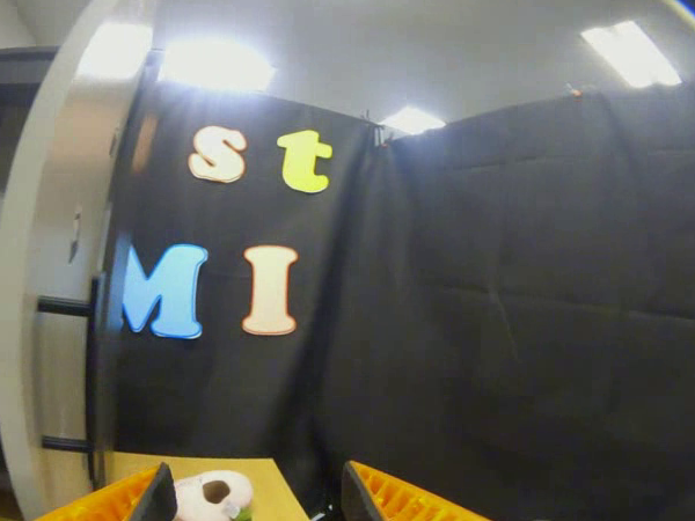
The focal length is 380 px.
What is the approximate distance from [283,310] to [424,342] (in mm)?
430

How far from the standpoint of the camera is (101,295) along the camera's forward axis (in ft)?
1.196

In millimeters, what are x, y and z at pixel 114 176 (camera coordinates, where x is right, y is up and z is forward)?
(-277, 128, 381)

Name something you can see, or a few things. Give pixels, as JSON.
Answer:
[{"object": "cabinet door", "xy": [37, 340]}]

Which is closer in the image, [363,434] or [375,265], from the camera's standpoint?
[363,434]

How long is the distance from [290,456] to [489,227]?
0.935 metres

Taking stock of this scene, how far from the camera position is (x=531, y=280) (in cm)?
71.8

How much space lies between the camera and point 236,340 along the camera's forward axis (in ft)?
3.222

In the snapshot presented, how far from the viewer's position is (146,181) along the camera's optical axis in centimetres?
96.5

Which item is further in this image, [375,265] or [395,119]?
[395,119]

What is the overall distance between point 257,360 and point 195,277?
32.5 centimetres

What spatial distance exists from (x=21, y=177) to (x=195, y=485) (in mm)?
630

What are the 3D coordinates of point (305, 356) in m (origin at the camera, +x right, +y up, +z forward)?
(-0.121, -0.323, 1.068)

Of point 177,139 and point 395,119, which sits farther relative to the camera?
point 395,119

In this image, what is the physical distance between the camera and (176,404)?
2.817ft

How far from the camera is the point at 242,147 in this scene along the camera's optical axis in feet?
3.814

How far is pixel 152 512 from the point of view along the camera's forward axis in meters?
0.087

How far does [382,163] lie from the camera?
1.261m
